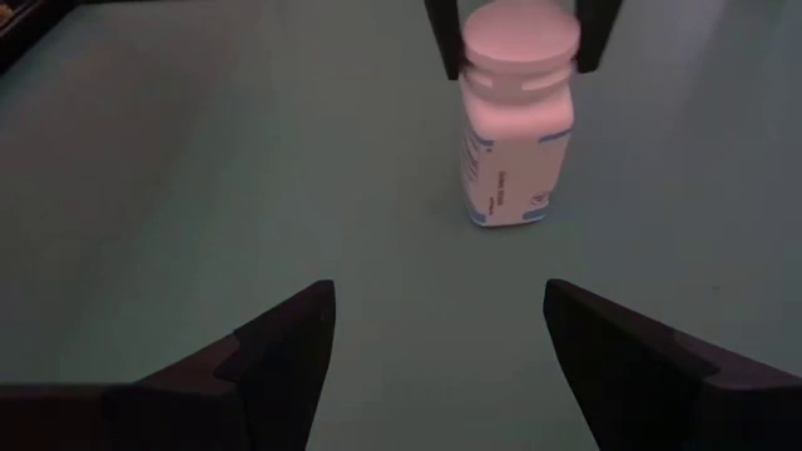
Forward gap along the approach axis between gripper tips and the white cap at x=521, y=31 in cm? Round it.
=> 5 cm.
With depth held fixed, what translation aligns the gripper with the white cap at x=521, y=31 in cm? Round it.
=> Right 3 cm; up 7 cm.
